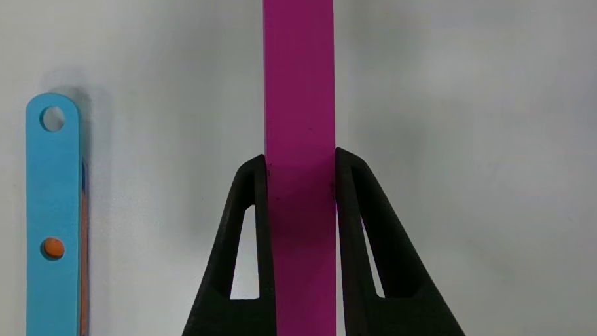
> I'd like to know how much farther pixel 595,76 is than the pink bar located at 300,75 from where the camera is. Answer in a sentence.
The distance from the camera to pixel 595,76 exceeds that to the pink bar located at 300,75 by 0.064 metres.
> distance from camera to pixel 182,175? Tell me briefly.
Measured from the camera, pixel 182,175 is 0.172 metres away.
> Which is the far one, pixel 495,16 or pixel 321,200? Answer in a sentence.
As for pixel 495,16 and pixel 321,200, the farther away is pixel 495,16.
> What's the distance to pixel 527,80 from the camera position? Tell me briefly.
In camera coordinates, pixel 527,80 has a depth of 0.185 metres.
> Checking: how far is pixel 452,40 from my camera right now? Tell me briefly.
The scene depth at pixel 452,40 is 0.181 metres.
